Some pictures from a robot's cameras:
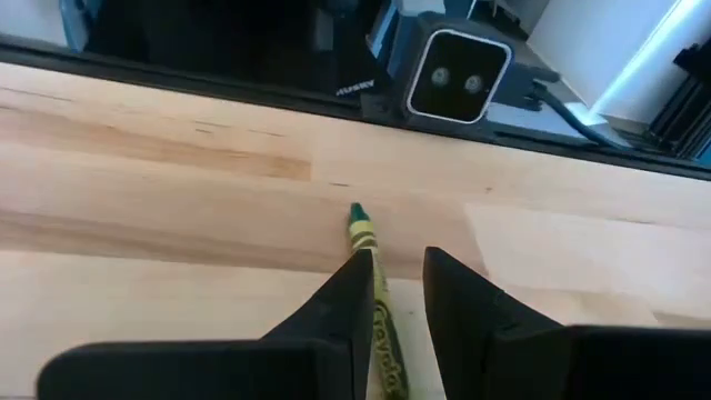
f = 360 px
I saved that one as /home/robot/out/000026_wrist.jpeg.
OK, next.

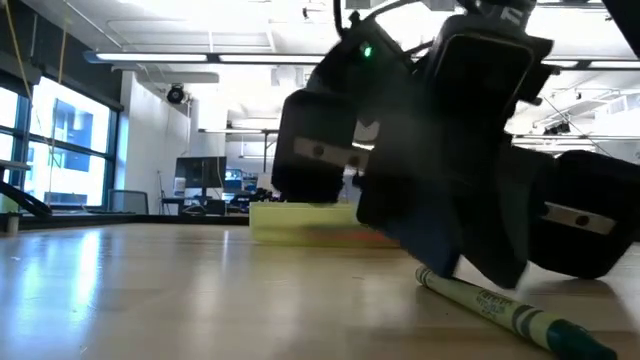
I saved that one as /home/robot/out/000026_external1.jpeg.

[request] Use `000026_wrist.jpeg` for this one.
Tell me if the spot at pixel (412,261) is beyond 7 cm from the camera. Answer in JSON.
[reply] {"result": true}
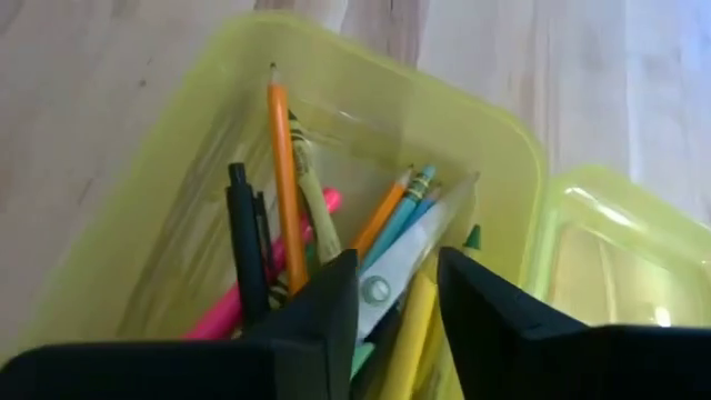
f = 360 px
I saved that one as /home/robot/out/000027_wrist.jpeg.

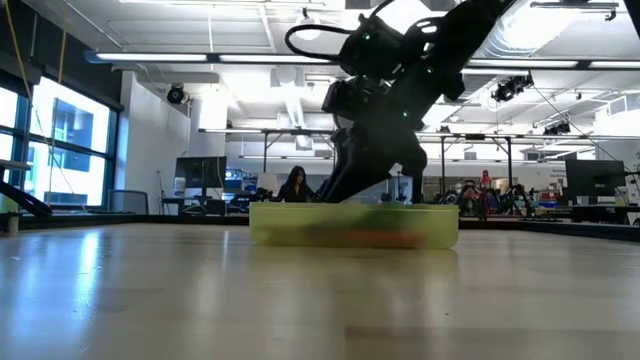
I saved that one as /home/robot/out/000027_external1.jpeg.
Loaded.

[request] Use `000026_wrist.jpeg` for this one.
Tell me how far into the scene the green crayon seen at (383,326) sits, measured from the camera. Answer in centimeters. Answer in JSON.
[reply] {"result_cm": 10.7}
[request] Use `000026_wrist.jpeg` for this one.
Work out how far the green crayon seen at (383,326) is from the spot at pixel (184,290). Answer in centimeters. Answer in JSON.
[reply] {"result_cm": 5.9}
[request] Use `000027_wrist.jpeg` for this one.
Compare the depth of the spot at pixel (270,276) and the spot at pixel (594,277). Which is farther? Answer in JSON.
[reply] {"result": "spot at pixel (594,277)"}
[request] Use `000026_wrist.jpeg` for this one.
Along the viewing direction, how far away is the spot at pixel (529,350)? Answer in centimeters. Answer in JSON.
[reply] {"result_cm": 4.8}
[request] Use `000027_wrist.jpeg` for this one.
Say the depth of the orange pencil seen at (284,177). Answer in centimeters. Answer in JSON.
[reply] {"result_cm": 13.2}
